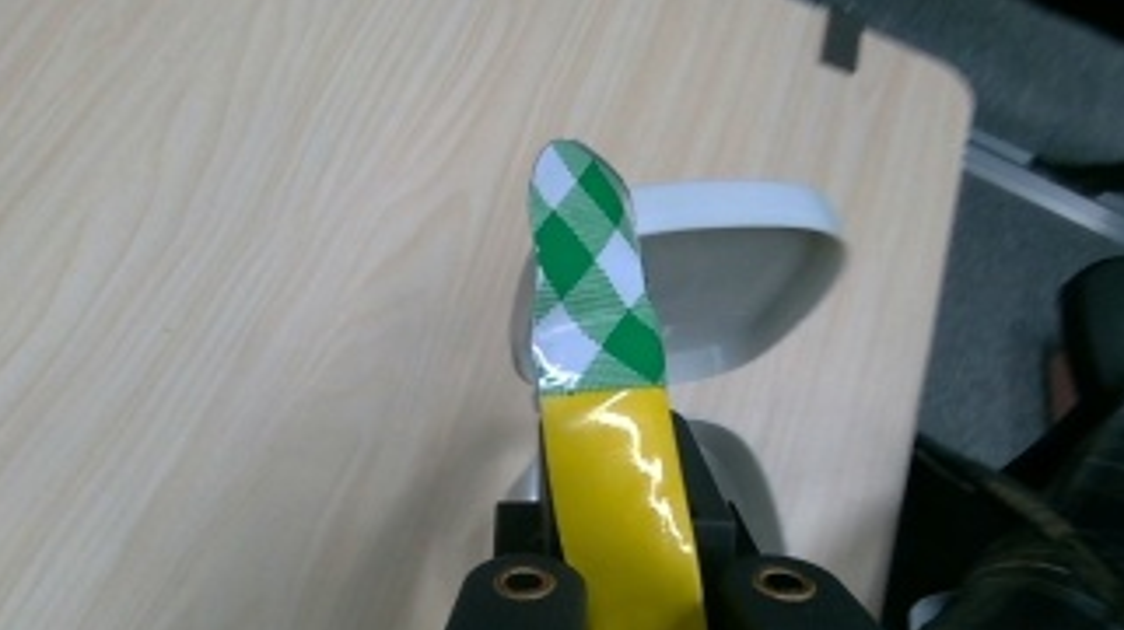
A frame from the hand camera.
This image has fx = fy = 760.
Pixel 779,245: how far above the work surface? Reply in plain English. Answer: Pixel 779,245 is 16.1 centimetres above the work surface.
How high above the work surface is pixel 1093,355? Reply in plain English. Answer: Pixel 1093,355 is 1.9 centimetres above the work surface.
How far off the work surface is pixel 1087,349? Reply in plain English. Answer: Relative to the work surface, the height of pixel 1087,349 is 1.8 centimetres.
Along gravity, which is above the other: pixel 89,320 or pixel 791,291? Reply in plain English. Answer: The one that's higher is pixel 791,291.
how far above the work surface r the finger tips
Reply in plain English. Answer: To bring its tips level with the work surface, the hand must descend 19.6 centimetres.
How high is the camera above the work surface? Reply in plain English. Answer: The camera is 30.3 centimetres above the work surface.
